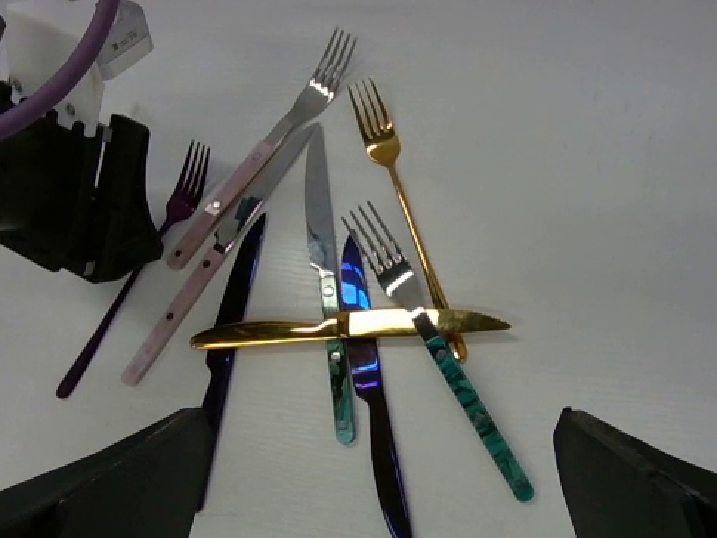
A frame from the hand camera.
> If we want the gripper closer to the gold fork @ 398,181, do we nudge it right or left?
right
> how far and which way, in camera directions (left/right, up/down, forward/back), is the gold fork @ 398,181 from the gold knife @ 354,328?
right: 3 cm; up: 10 cm; forward: 2 cm
